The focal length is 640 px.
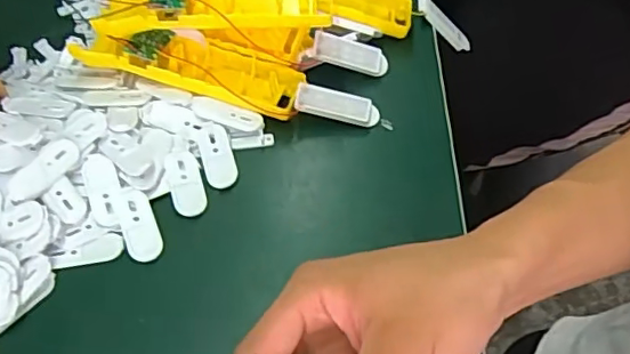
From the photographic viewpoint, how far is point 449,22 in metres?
0.513

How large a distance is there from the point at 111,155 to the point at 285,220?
11.7 cm

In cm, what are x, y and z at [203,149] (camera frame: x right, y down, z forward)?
(-7.3, -1.8, 41.5)

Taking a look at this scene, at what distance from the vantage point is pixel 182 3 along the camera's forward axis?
42.1 centimetres

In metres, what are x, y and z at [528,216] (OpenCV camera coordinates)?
(0.102, 0.019, 0.304)

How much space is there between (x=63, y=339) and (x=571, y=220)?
0.266 meters

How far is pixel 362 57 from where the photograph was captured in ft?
1.512

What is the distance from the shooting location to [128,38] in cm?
43.5

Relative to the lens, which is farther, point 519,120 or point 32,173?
point 519,120

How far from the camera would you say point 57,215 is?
14.57 inches

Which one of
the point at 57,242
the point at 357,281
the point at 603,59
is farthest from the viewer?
the point at 603,59

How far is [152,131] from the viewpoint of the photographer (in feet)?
1.360

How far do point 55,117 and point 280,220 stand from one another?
16.3 centimetres

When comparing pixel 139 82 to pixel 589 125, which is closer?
pixel 139 82

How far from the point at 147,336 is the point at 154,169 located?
0.106m

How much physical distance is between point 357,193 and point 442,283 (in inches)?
5.74

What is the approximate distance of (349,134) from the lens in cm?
43.5

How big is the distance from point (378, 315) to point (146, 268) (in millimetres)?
155

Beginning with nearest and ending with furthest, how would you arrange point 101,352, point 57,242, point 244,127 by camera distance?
point 101,352 → point 57,242 → point 244,127

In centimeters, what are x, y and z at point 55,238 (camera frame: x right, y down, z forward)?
(-14.8, 3.5, 36.2)

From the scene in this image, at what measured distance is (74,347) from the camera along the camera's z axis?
0.333 metres

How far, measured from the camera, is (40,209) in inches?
14.15

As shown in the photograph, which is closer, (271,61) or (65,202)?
(65,202)
